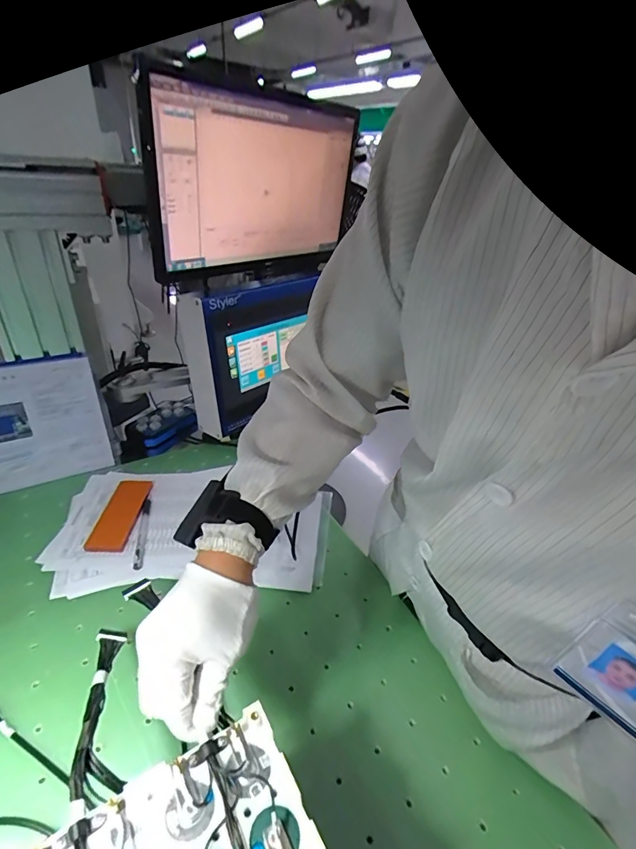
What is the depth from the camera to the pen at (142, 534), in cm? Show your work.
Edges: (148, 497), (136, 571)
Real span parallel to the image plane: about 11.7 cm
Span in the image = sqrt((148 - 136)^2 + (571 - 497)^2) = 75 px
Focal length: about 410 px
Distance from the camera = focal length * real span / span in the image = 410 * 11.7 / 75 = 64.0 cm
